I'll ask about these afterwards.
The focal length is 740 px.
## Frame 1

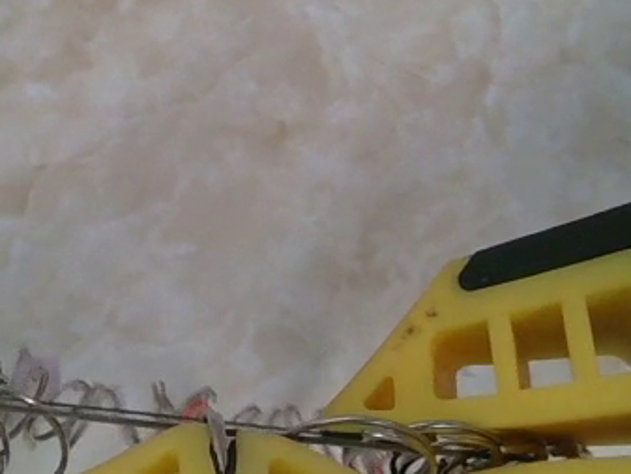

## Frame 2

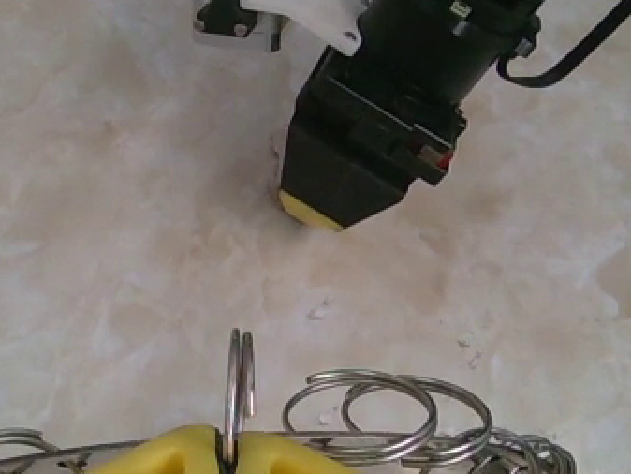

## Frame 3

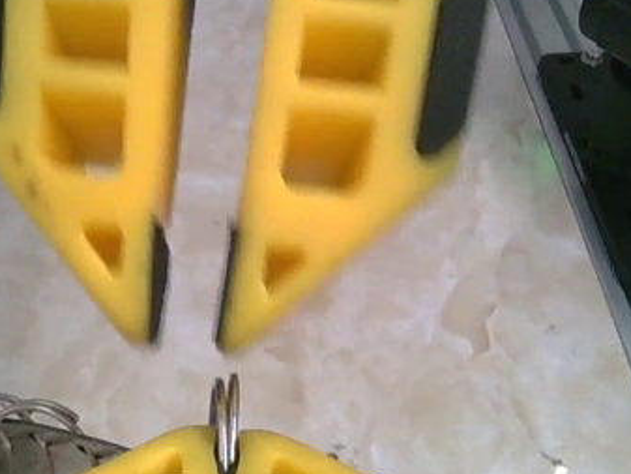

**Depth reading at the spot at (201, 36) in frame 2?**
About 0.314 m from the camera.

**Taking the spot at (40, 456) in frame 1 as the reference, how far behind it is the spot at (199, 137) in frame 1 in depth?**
It's 0.075 m deeper.

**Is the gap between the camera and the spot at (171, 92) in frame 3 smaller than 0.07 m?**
Nope

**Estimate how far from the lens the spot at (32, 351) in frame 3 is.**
I'd say 0.378 m.

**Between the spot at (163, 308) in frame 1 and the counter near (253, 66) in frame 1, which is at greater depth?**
The counter near (253, 66) in frame 1 is further.

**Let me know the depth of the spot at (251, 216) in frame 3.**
It's roughly 0.091 m from the lens.

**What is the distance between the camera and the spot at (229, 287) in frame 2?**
Looks like 0.360 m.

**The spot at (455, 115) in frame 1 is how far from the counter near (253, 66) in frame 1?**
That's roughly 0.114 m.

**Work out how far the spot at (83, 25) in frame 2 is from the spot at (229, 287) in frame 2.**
Straight line: 0.200 m.

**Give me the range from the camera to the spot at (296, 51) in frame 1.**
That's 0.418 m.

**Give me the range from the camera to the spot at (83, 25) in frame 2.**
It's 0.437 m away.

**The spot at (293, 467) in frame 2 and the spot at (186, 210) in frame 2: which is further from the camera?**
The spot at (186, 210) in frame 2, I'd say.

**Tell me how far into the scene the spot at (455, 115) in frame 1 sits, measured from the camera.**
I'd estimate 0.406 m.

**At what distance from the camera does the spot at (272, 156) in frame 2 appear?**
It's roughly 0.408 m from the lens.

